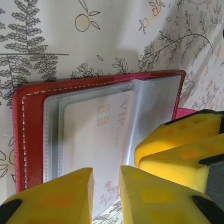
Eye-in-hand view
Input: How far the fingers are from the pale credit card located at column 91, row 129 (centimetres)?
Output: 2.8 centimetres
